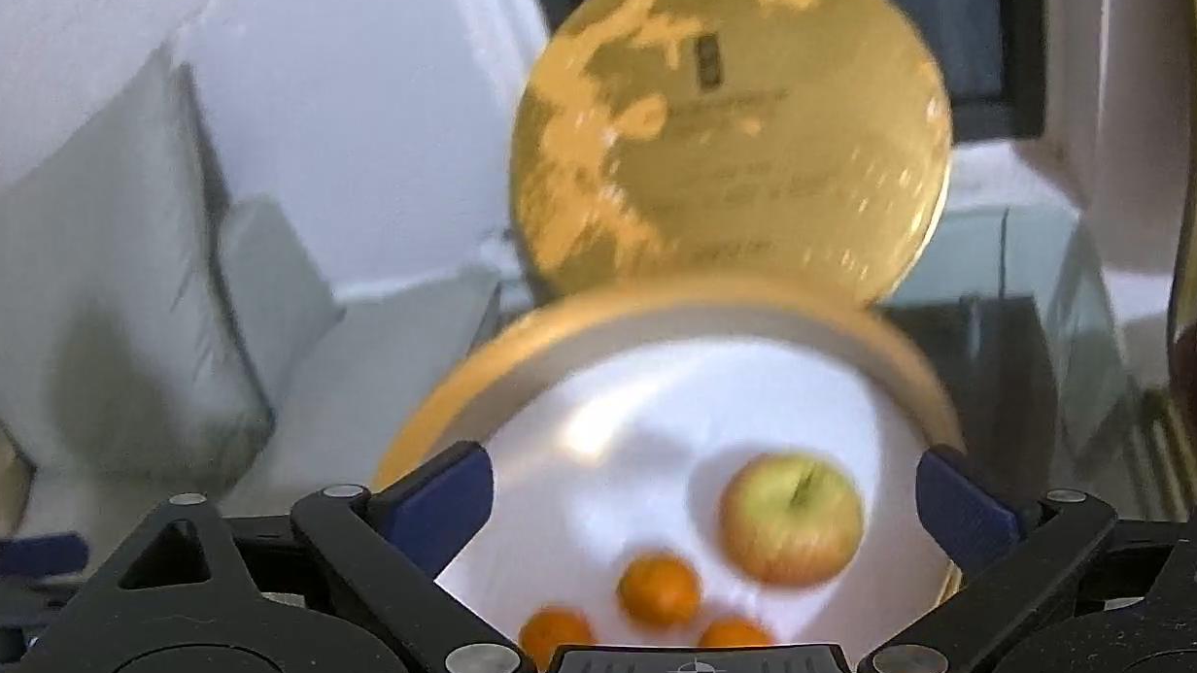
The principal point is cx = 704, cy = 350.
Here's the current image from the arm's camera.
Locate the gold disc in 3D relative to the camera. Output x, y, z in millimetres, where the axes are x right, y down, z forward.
(27, -149, 565)

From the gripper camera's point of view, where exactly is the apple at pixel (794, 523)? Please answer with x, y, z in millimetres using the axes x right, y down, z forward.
(45, 115, 352)

